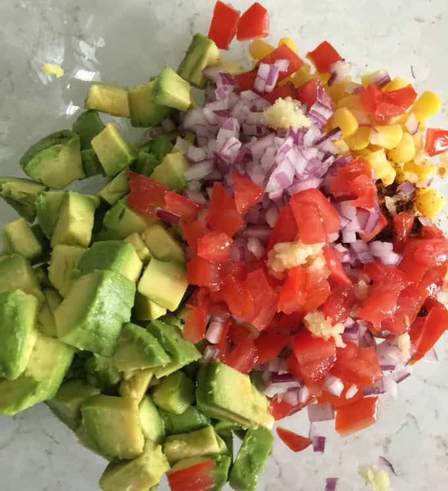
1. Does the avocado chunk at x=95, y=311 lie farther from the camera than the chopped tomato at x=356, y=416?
No.
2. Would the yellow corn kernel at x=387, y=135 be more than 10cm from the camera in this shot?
Yes.
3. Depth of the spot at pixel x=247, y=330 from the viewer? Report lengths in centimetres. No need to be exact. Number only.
24
